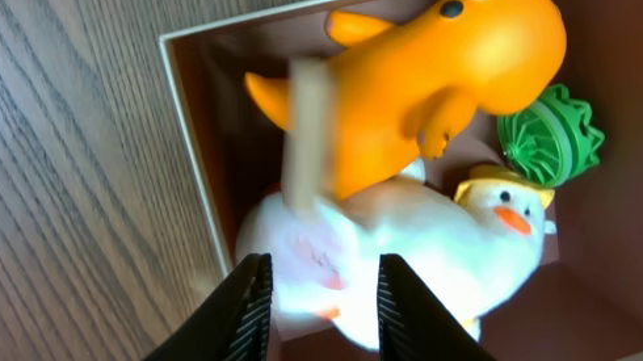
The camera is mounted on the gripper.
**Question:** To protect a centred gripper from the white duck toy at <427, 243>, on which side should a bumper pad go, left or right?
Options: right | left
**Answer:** right

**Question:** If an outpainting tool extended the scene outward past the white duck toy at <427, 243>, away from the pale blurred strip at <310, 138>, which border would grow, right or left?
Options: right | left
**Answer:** right

